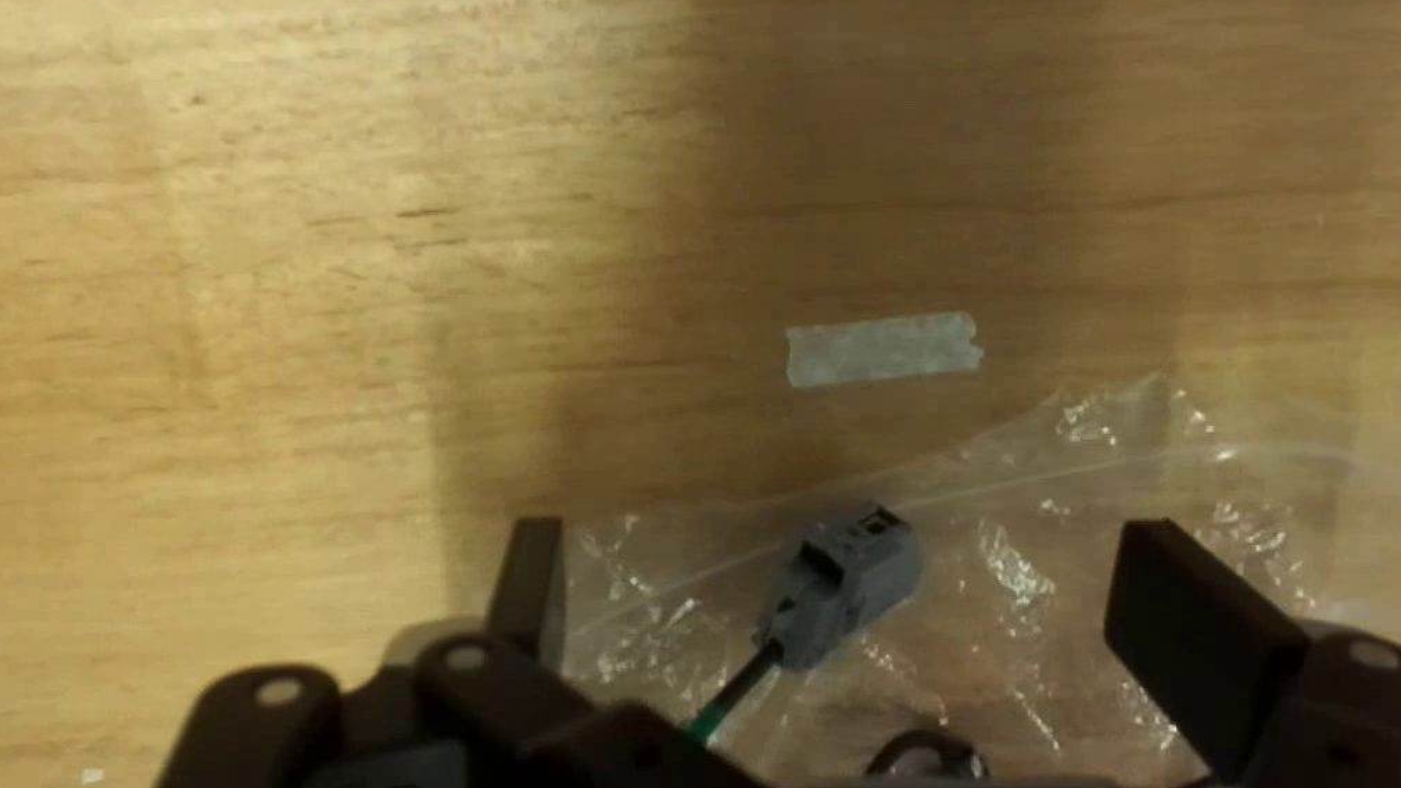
Operator: I'm curious how wide the boxy gray plug @ 855,566 is. Tell me briefly.
Robot: That'd be about 0.9 in.
Operator: the depth at the boxy gray plug @ 855,566? Tell me briefly.
Robot: Around 8.2 in.
Operator: Whats the length of the boxy gray plug @ 855,566
Tell me briefly.
Robot: I'd say 1.6 in.
